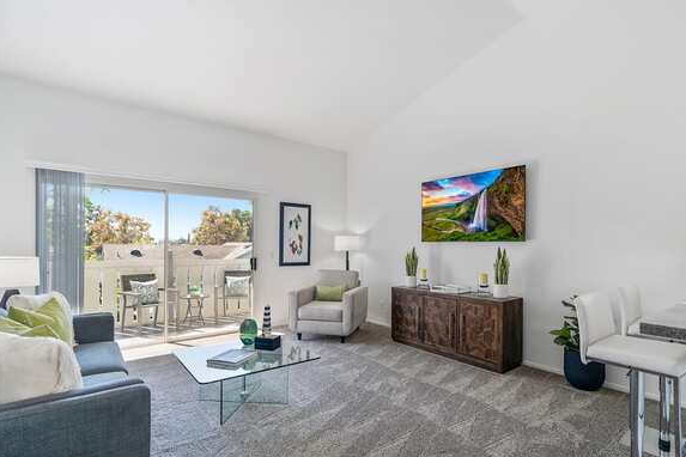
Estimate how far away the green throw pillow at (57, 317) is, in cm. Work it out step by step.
Opposite edges: (40, 304), (74, 344)
Physical size ≈ 35.3 cm
Apparent size = √((74 - 40)² + (344 - 304)²) = 52 px
Focal length ≈ 360 px
Depth = focal length × physical size / apparent size = 360 × 35.3 / 52 = 244.4 cm
